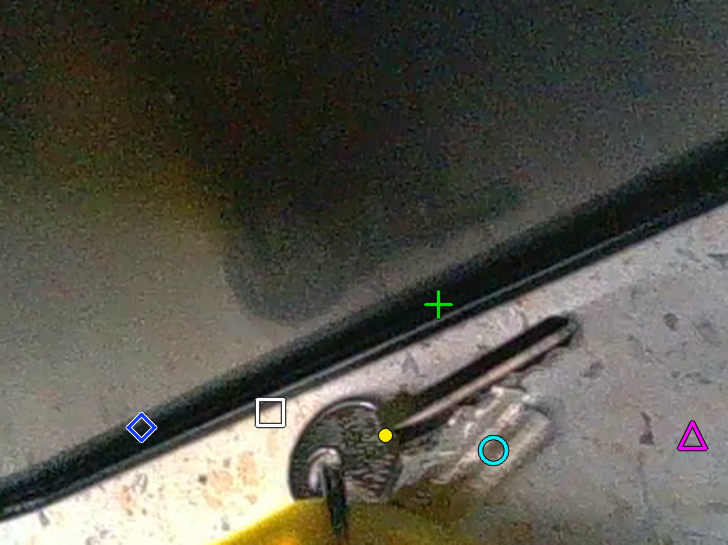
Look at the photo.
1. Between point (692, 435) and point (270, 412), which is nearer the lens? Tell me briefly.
That's point (692, 435).
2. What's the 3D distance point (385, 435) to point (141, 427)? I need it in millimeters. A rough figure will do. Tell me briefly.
About 36 millimetres apart.
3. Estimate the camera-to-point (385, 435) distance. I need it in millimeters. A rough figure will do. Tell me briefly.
It's about 104 millimetres away.
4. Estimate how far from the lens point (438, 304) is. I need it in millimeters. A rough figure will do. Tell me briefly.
That's 101 millimetres.
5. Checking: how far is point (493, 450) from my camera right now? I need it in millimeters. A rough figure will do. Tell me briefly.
Somewhere near 99 millimetres.
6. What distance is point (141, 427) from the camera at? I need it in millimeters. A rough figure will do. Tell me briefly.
Roughly 116 millimetres.
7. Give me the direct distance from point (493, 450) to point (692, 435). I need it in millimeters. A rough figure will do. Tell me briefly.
Roughly 22 millimetres.
